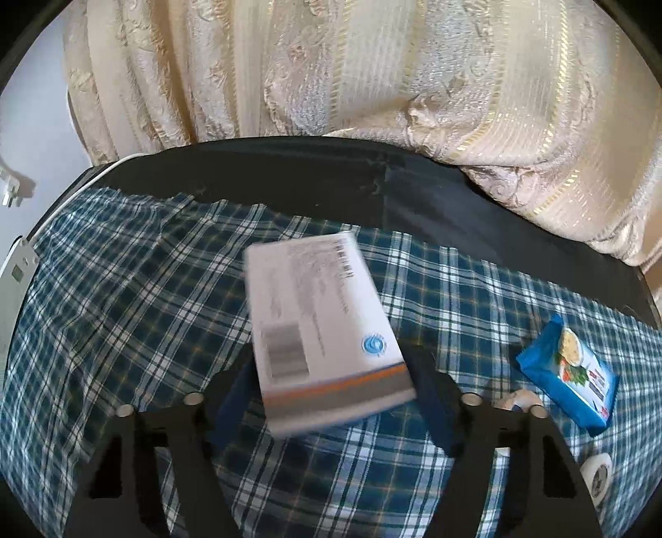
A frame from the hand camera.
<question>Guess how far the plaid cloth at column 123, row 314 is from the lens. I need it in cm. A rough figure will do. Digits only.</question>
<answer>13</answer>
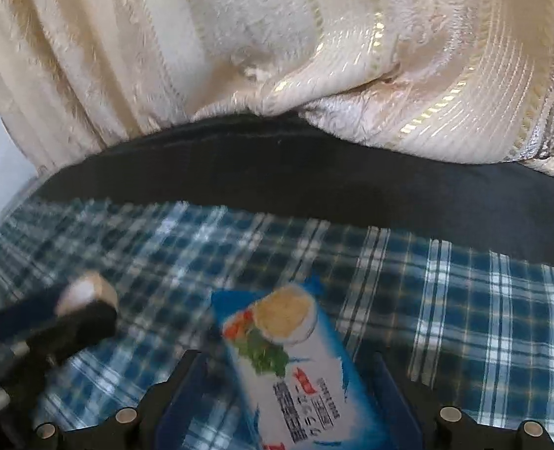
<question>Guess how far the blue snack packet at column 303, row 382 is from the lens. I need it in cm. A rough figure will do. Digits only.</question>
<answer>10</answer>
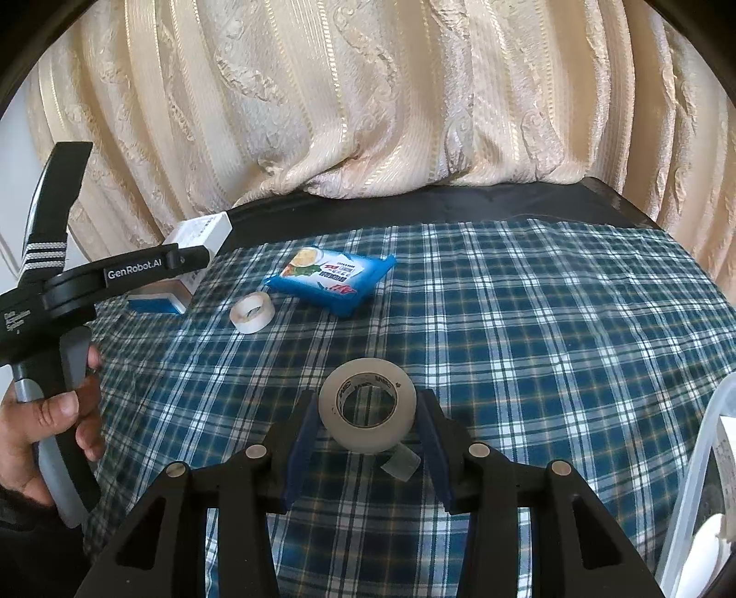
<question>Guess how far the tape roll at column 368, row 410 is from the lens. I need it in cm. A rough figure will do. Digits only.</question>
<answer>15</answer>
